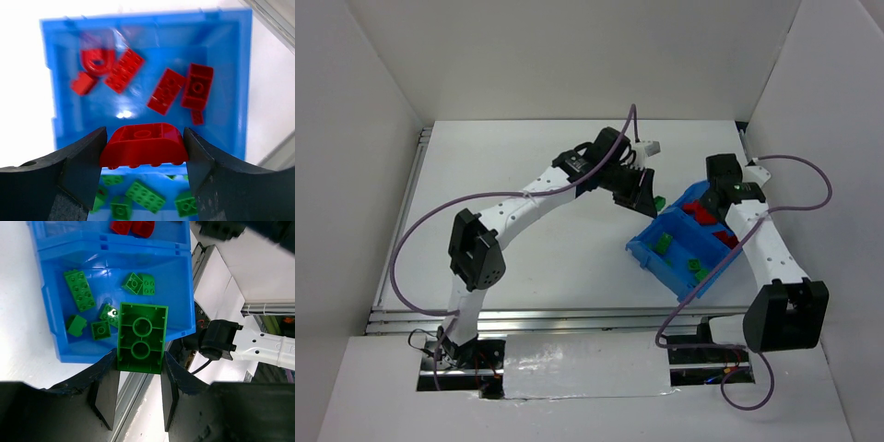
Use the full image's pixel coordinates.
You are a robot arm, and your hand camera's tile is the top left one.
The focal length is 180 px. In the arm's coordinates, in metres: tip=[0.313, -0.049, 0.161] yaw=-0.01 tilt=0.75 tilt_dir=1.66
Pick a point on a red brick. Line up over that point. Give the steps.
Red brick: at (143, 146)
Spot straight below the gripper: (144, 132)
Offset right in the picture: about 0.004 m
Offset up in the picture: about -0.001 m
Picture right, in the arm's axes = (cos(yaw), sin(yaw)) = (cos(-0.01), sin(-0.01)) = (1.000, -0.010)
Picture up, in the arm's axes = (-sin(yaw), cos(yaw)) = (0.010, 1.000)
Move = offset right * picture right + offset up * picture up = 0.004 * (1.000, -0.010) + (-0.001) * (0.010, 1.000) = (0.004, -0.001) m
Goal = tip + move = (0.313, -0.049) + (0.004, -0.001) = (0.317, -0.050) m
Length of the move = sqrt(0.004^2 + (-0.001)^2) = 0.004 m
Lined up to begin with (within 0.02 m)? 0.004 < 0.02, so yes
